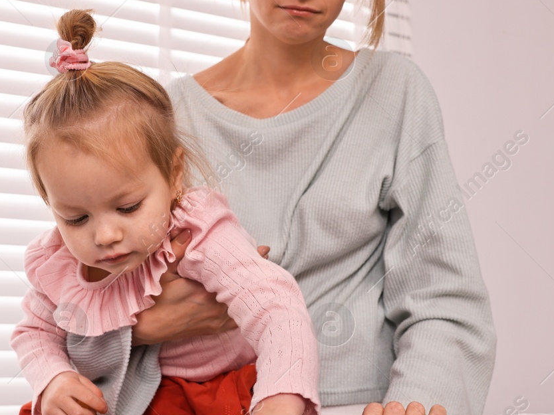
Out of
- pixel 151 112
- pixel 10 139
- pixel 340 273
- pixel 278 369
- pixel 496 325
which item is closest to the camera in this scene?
pixel 278 369

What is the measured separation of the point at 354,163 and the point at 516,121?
103 centimetres

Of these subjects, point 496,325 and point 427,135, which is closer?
point 427,135

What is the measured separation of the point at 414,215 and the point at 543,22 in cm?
122

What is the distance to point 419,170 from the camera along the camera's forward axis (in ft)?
3.73

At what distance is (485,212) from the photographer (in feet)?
6.46

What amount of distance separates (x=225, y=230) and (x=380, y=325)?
0.96ft

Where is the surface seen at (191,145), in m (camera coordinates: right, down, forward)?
(-0.11, -0.08, 1.06)

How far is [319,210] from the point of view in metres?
1.11

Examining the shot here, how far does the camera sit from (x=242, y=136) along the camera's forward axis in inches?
46.3

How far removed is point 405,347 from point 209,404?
0.83ft

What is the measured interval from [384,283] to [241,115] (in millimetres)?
320

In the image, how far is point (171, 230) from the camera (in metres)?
0.93

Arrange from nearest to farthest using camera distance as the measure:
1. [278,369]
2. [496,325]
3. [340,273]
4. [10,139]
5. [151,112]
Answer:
[278,369] → [151,112] → [340,273] → [10,139] → [496,325]

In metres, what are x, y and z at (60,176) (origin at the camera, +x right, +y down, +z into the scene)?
(-0.23, -0.03, 0.86)

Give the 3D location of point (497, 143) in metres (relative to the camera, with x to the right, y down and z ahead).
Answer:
(0.53, -0.15, 2.01)

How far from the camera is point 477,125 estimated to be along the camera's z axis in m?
1.98

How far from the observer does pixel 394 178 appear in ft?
3.71

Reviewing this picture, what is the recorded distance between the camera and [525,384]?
1941 mm

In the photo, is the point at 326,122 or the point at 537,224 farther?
the point at 537,224

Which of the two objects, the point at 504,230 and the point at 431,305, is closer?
the point at 431,305

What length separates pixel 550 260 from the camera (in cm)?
203

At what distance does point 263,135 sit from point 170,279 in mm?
310
